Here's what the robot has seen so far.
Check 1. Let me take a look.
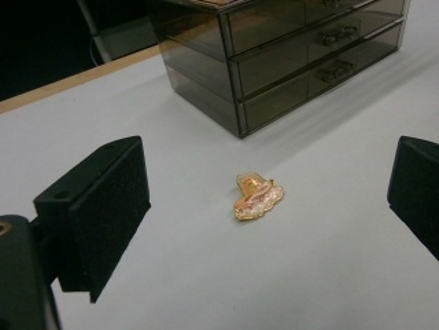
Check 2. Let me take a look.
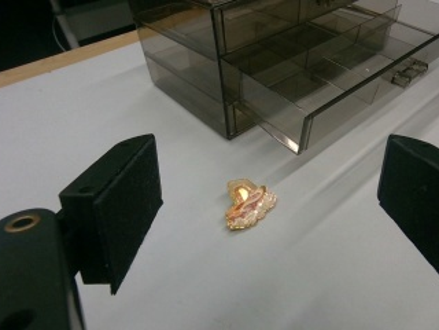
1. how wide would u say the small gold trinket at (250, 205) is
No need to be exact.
1 inch.
